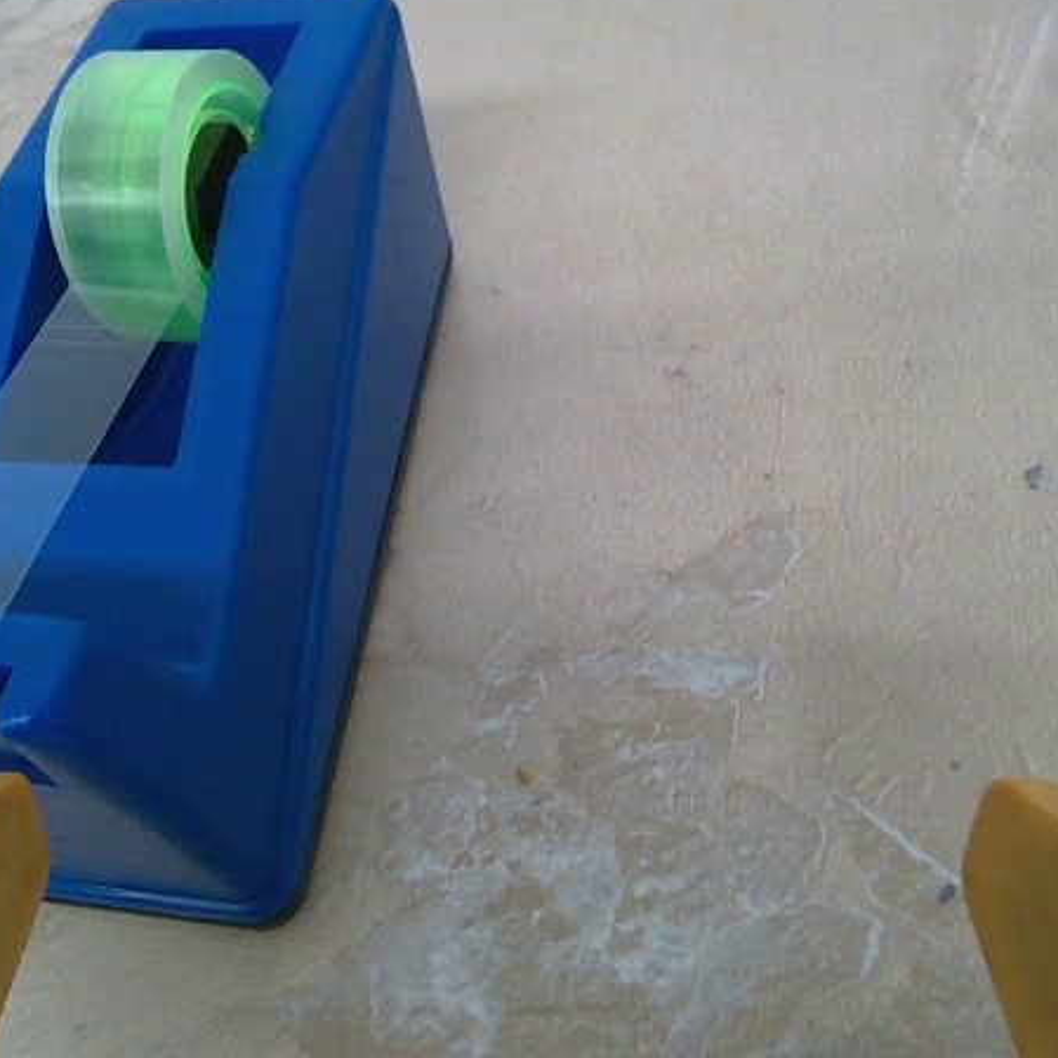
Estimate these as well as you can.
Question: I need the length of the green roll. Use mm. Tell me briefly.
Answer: End to end, the green roll spans about 41 mm.

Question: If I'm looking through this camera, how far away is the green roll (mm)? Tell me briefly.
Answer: The estimated depth of the green roll from the camera is 128 mm.

